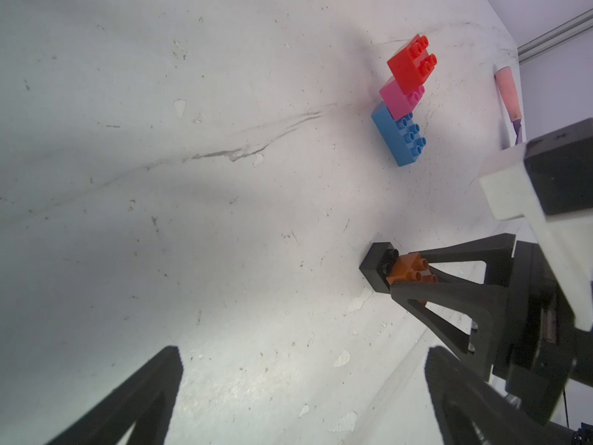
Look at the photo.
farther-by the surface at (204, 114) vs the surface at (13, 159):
0.046 meters
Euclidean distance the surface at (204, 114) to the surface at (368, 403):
0.249 meters
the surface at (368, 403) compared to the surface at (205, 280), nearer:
the surface at (205, 280)
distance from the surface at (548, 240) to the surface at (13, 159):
0.261 meters
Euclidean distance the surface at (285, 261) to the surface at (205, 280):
0.056 meters
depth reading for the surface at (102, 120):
0.133 meters
